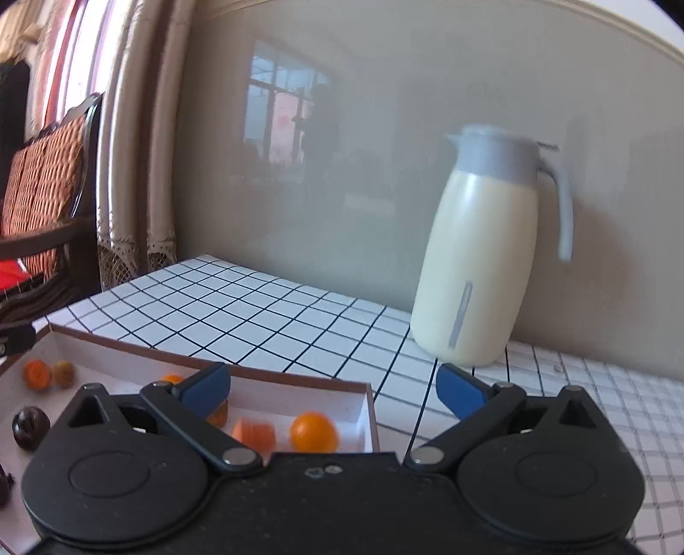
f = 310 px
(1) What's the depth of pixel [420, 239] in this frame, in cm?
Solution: 46.0 centimetres
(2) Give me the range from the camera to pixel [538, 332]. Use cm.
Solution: 41.9 centimetres
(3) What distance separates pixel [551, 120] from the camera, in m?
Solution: 0.324 metres
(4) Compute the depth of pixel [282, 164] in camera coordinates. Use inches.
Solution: 20.2 inches
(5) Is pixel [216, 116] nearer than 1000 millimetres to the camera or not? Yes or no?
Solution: Yes
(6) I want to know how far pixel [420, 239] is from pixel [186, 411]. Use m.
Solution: 0.435 metres
